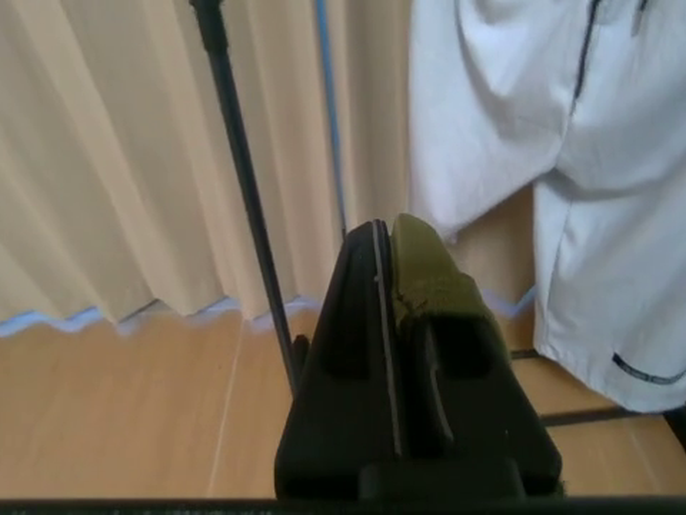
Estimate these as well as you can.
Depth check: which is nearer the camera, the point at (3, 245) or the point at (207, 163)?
The point at (207, 163)
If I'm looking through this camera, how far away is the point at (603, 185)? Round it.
54 centimeters
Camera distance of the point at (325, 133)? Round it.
81 centimeters
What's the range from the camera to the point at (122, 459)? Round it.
96 centimeters
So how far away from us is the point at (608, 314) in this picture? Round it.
61 centimeters
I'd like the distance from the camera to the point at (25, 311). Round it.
124 centimeters
